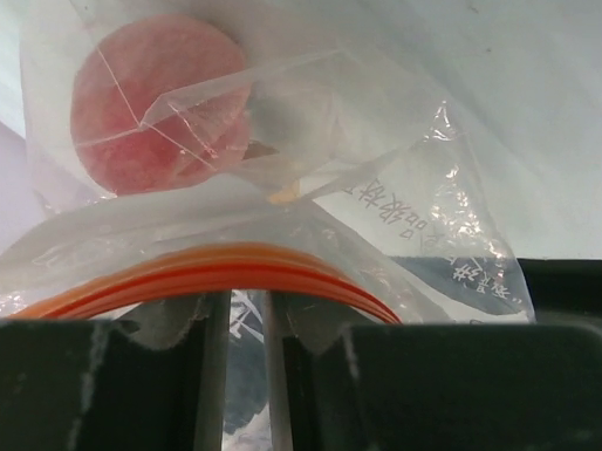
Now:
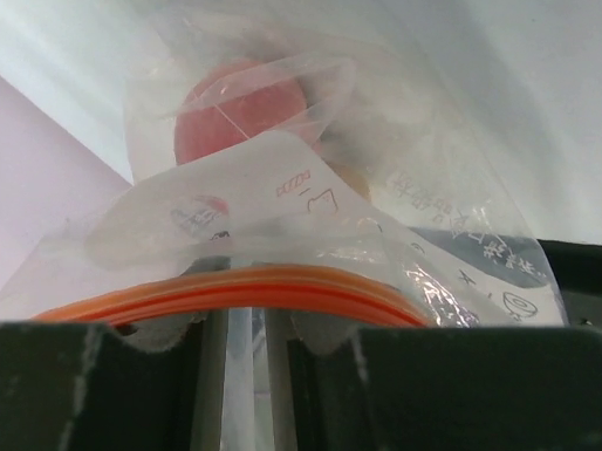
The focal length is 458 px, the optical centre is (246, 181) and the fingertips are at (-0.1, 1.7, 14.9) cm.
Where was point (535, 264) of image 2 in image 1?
[511, 288]
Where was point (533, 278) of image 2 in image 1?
[506, 303]
